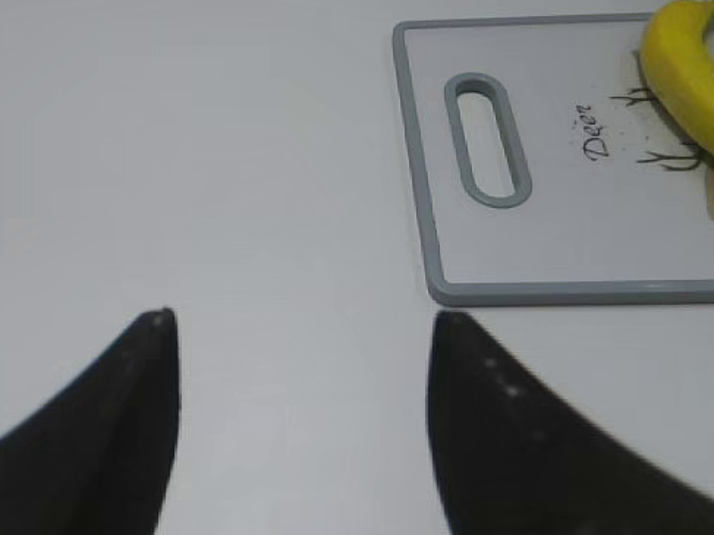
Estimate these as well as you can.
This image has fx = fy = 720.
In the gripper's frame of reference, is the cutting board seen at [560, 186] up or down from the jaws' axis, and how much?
down: 8.2 cm
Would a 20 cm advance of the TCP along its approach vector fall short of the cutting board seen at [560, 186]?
yes
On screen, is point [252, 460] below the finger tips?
yes
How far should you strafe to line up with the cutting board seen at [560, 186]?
right: 15.3 cm
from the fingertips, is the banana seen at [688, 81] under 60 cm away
yes
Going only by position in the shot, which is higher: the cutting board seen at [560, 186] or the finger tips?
the cutting board seen at [560, 186]
